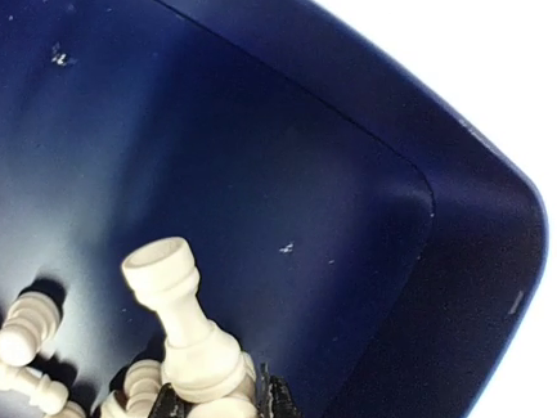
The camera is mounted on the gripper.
The depth at pixel (x=407, y=254) is 157 millimeters.
Of the pair pixel (x=498, y=215) and pixel (x=525, y=90), the one farther out is pixel (x=525, y=90).
Pixel (x=16, y=363) is at a depth of 100 millimeters.
